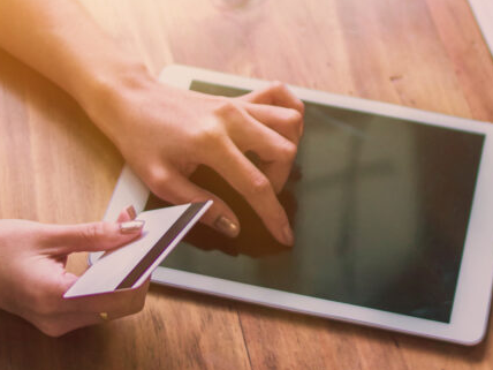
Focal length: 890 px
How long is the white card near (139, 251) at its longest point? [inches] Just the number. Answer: 3.1
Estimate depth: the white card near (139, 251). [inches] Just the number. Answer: 16.1
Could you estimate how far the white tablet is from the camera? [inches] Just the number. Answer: 18.6
